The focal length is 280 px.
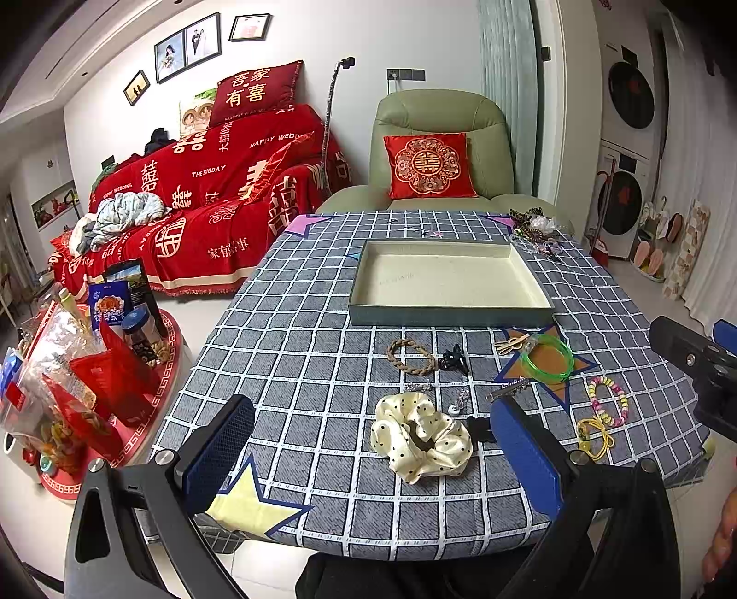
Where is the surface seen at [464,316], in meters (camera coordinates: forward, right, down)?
(0.364, 0.123, 0.002)

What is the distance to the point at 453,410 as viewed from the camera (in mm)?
274

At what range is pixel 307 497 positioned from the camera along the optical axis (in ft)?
0.70

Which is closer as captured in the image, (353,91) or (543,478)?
(543,478)

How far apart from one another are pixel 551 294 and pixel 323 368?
396 millimetres

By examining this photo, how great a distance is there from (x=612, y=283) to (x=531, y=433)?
598 millimetres

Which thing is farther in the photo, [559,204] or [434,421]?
[559,204]

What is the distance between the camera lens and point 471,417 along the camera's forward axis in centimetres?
26.4

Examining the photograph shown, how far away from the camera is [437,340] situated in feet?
1.18

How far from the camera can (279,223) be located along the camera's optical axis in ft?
3.80

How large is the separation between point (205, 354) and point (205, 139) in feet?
6.36

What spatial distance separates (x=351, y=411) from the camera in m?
0.29

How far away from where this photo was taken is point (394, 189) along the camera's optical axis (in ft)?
4.12

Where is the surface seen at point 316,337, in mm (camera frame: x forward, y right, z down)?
(378, -75, 29)

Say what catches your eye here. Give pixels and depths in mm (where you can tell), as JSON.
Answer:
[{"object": "empty cream-lined tray", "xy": [449, 317], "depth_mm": 366}, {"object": "green armchair", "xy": [441, 114], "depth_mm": 1219}, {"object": "pastel bead bracelet", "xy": [609, 400]}, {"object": "cream dotted scrunchie", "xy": [422, 437], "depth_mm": 235}, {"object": "yellow hair tie", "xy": [595, 436]}, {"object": "green bangle", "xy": [547, 357]}]

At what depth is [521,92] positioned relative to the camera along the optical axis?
1.00 m

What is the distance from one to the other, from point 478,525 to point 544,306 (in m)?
0.32

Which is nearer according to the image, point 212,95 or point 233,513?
point 233,513
